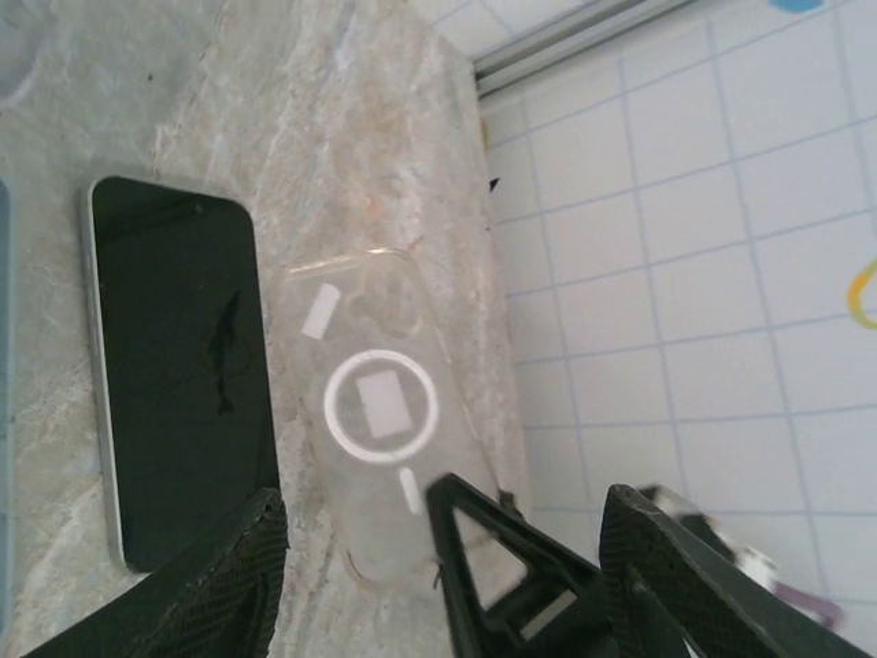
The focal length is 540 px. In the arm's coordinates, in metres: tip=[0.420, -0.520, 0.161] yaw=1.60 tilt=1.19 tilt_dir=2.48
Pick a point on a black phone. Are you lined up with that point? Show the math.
Black phone: pixel (177, 370)
Going straight down, the gripper lands at: (53, 512)
Offset right in the image ≈ 0.028 m
Offset up in the image ≈ 0.051 m
Image right, in the arm's axes = (cos(yaw), sin(yaw)) = (cos(1.60), sin(1.60)) = (-0.029, 1.000)
Image up, in the arm's axes = (-sin(yaw), cos(yaw)) = (-1.000, -0.029)
Move = offset right * image right + offset up * image up = 0.028 * (-0.029, 1.000) + 0.051 * (-1.000, -0.029) = (-0.052, 0.027) m
Target = tip + move = (0.420, -0.520) + (-0.052, 0.027) = (0.368, -0.493) m
Distance to move = sqrt((-0.052)^2 + 0.027^2) = 0.059 m
Lined up (within 0.02 m)? 0.059 >= 0.02, so no
